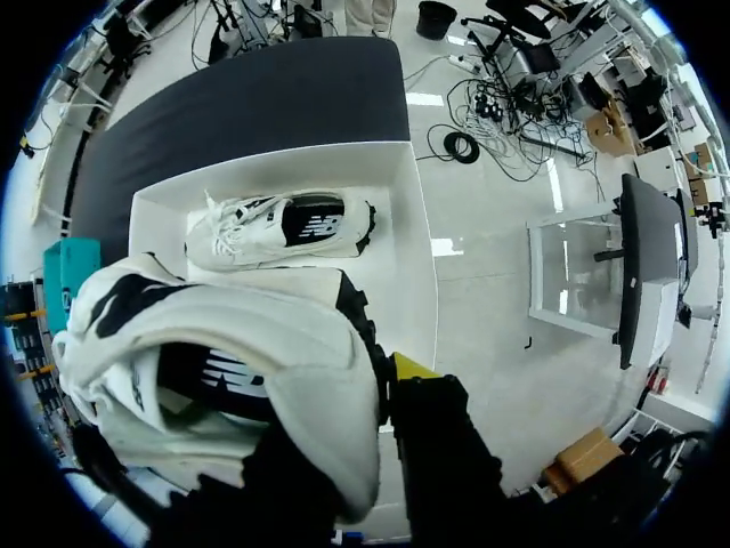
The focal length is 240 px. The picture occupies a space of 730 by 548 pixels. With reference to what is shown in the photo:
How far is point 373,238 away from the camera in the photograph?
0.35 m

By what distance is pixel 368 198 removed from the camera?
0.35m

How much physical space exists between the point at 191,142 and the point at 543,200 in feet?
5.42

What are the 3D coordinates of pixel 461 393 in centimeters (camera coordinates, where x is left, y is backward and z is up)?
(-3.5, -8.2, -5.1)

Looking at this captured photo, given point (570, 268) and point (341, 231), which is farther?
point (570, 268)

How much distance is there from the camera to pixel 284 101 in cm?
34.3

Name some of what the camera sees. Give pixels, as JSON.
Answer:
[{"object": "shoe", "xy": [228, 377]}]

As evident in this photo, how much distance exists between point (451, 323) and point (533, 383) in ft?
2.69

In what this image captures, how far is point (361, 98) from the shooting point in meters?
0.35

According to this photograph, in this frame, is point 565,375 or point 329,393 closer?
point 329,393

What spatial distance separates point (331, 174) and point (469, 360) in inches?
47.82

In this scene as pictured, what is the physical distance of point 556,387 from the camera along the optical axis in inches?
47.46

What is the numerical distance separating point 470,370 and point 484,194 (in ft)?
3.14

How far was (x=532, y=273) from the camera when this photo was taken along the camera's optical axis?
3.779ft

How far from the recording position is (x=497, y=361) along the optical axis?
3.832 ft

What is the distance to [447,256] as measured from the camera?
1142 millimetres

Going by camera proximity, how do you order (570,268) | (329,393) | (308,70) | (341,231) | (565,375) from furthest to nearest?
(565,375) → (570,268) → (308,70) → (341,231) → (329,393)

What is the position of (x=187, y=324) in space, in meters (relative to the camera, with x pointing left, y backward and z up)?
(0.074, -0.072, -0.023)
